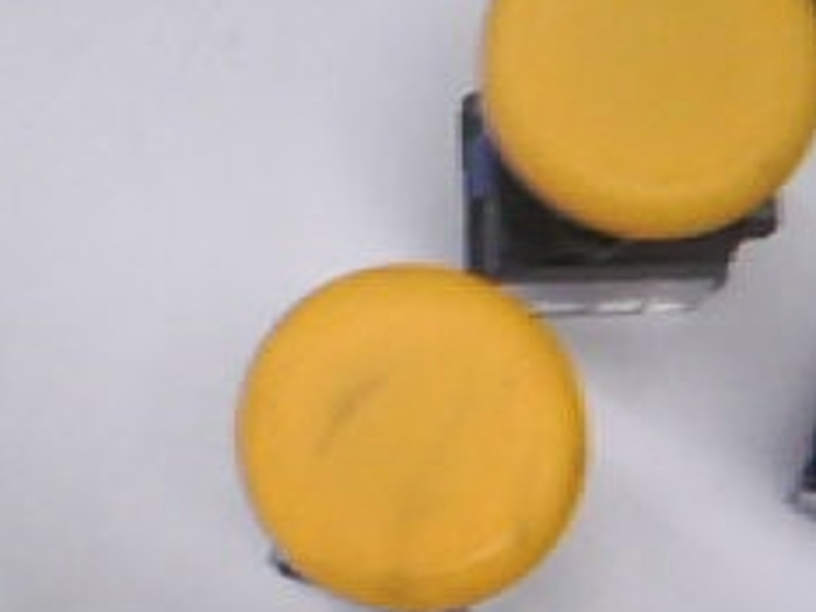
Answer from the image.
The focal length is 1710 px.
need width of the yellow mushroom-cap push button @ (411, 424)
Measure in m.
0.04 m
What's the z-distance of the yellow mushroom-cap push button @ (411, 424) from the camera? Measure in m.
0.18 m
